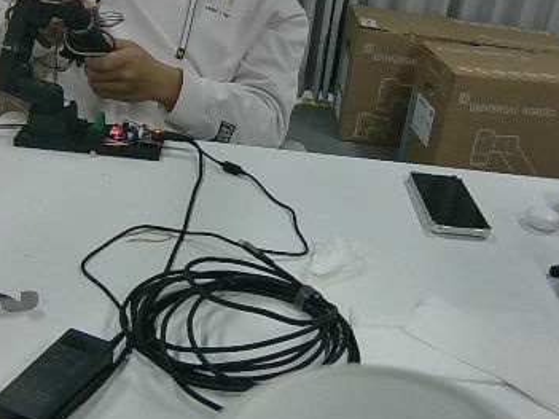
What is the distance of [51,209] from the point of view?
87.9 cm

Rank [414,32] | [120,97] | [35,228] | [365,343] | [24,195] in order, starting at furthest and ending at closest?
[414,32]
[120,97]
[24,195]
[35,228]
[365,343]

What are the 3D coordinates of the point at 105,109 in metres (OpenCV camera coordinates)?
(-0.278, -0.161, 1.193)

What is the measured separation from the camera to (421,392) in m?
0.13

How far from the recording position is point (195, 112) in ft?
4.06

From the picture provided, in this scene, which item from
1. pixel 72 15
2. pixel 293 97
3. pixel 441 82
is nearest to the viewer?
pixel 72 15

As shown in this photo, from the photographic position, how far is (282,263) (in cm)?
83.5

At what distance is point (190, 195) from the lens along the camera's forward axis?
953 mm

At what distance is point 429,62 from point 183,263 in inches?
80.46

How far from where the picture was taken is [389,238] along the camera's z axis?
0.91 meters

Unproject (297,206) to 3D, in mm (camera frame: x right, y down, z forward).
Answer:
(23, -4, 961)

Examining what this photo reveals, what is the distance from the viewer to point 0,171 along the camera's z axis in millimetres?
947

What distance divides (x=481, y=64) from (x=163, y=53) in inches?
62.43

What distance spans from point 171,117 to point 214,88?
0.09m

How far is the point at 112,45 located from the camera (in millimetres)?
1137

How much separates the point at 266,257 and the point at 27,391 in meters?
0.29

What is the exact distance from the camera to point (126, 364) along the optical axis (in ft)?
2.17

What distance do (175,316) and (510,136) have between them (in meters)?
2.08

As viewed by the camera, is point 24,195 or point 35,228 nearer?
point 35,228

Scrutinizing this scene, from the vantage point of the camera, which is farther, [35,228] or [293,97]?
[293,97]

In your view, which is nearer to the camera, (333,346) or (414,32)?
(333,346)

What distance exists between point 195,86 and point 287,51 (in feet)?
0.77

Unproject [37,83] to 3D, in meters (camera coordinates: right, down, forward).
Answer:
(-0.326, -0.170, 1.007)
